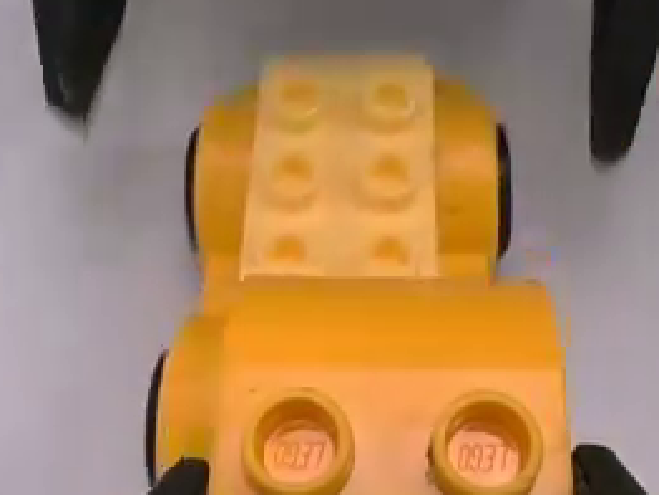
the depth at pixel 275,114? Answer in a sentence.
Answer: Along the camera's viewing axis, pixel 275,114 is 6.8in out.
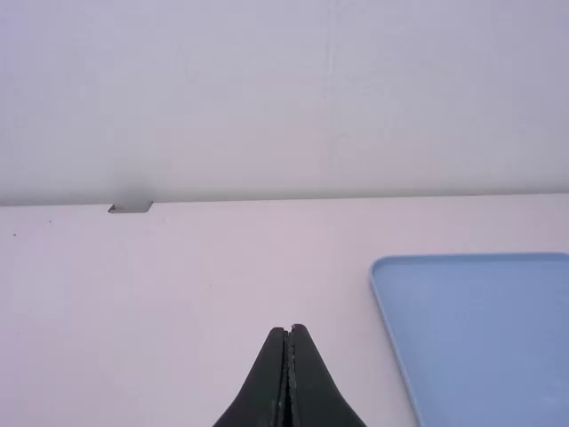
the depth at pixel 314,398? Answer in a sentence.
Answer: Along the camera's viewing axis, pixel 314,398 is 2.3in out.
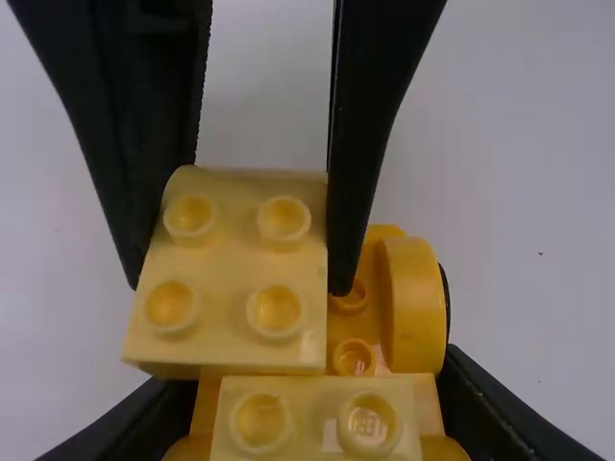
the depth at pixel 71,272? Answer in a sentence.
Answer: Along the camera's viewing axis, pixel 71,272 is 4.9in out.
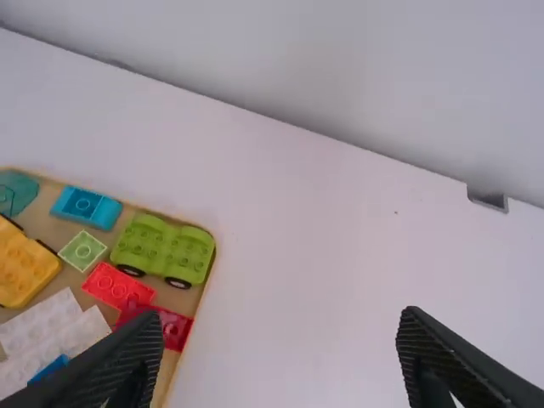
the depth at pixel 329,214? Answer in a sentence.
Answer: Along the camera's viewing axis, pixel 329,214 is 16.8in out.
